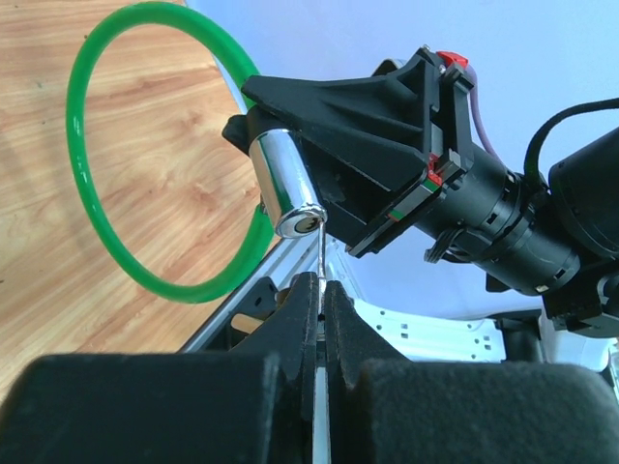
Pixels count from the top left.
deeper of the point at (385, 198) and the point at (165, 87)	the point at (165, 87)
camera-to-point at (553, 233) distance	22.5cm
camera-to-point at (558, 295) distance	25.3cm
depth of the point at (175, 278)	45.4cm
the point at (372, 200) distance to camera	20.1cm
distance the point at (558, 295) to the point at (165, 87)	47.1cm
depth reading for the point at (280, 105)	16.8cm
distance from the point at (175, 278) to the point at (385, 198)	32.3cm
